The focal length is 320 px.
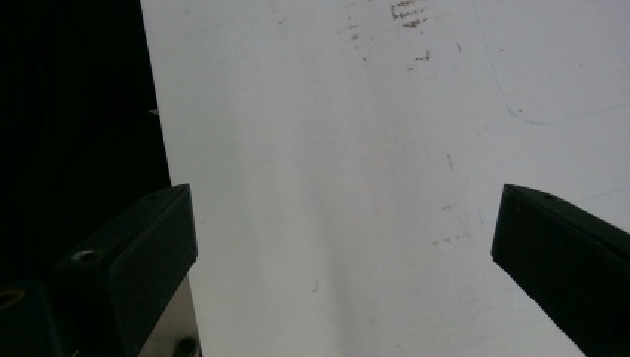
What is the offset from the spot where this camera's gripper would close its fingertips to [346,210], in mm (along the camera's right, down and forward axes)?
(19, 21, 162)

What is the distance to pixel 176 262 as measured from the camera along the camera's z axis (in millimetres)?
83

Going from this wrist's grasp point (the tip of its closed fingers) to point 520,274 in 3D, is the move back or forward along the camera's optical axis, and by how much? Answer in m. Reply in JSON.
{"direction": "back", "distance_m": 0.025}

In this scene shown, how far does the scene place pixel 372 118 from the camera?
0.930 feet

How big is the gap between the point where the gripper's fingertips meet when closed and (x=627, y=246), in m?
0.072

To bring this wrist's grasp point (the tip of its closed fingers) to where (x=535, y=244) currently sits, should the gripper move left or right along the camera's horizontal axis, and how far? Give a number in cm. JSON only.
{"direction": "right", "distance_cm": 4.7}

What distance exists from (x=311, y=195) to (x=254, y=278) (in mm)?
83

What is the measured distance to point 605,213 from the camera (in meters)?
0.276

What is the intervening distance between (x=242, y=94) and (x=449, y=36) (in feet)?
0.638

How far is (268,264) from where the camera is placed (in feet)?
0.881

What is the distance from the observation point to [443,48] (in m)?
0.292

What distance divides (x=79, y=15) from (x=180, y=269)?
1.506ft

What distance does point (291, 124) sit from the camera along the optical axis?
0.282 m

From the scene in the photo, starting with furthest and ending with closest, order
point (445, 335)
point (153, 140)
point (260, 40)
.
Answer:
point (153, 140) → point (260, 40) → point (445, 335)

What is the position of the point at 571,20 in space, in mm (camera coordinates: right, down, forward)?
(238, -146, 297)

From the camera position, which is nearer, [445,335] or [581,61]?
[445,335]

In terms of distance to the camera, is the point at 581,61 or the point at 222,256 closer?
the point at 222,256

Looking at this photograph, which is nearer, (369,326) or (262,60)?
(369,326)

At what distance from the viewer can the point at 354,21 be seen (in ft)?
0.964

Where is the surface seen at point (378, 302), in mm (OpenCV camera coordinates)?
(52, 103, 266)

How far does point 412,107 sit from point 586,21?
0.185 metres

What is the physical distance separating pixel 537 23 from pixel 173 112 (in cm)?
34.1

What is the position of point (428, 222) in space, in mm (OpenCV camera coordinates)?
(97, 38, 274)

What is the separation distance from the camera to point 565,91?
0.289 metres

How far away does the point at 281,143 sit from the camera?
0.280 meters

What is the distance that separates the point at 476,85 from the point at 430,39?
5.9 centimetres

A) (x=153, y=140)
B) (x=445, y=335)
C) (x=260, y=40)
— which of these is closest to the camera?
(x=445, y=335)
